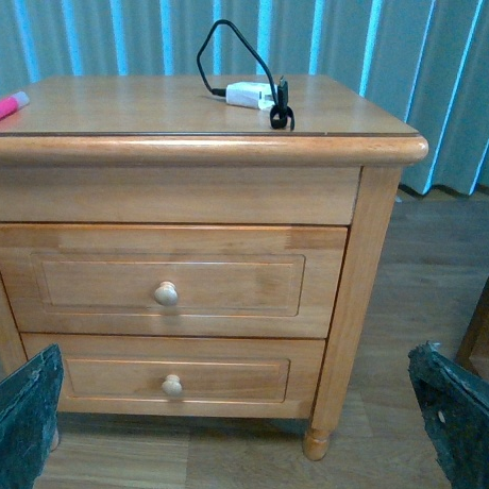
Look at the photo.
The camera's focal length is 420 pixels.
Query: Would the round wooden knob at (166, 297) have to move rightward in the picture to reach its centre?
Result: Yes
Query: Could the gripper sweep through the whole right half of the photo and hit the round wooden knob at (166, 297)?
Result: No
